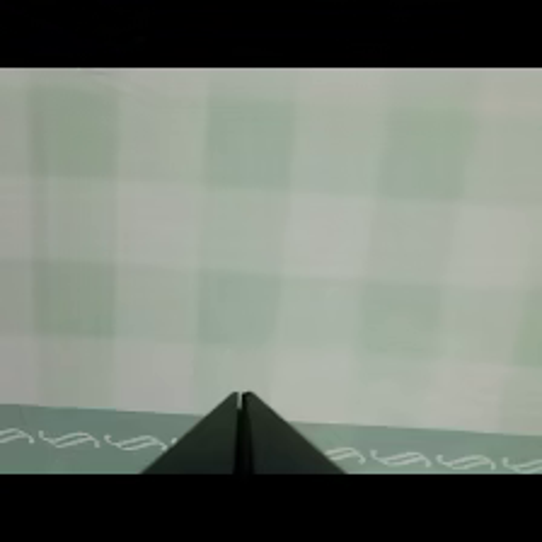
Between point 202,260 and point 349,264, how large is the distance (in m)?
0.074

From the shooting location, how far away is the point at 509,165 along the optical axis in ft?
0.865

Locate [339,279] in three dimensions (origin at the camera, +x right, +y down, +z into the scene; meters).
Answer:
(0.053, -0.011, 0.280)

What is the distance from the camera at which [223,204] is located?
270 mm

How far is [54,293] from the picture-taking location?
283 millimetres

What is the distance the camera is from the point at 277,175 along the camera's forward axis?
266 millimetres

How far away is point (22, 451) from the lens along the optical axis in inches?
12.20

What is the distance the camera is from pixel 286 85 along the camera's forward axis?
254 millimetres

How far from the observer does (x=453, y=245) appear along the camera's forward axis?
0.901 ft

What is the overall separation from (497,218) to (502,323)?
0.054m

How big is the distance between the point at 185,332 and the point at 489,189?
16.6 centimetres

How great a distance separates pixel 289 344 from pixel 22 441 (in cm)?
15.7

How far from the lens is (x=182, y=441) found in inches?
5.87

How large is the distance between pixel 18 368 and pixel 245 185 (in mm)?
154

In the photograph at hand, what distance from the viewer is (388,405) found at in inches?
11.83

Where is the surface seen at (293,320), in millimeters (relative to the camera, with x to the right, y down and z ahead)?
(30, 10, 287)

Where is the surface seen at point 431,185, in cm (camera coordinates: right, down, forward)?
(9.4, -5.6, 26.6)

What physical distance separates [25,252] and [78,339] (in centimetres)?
5.2
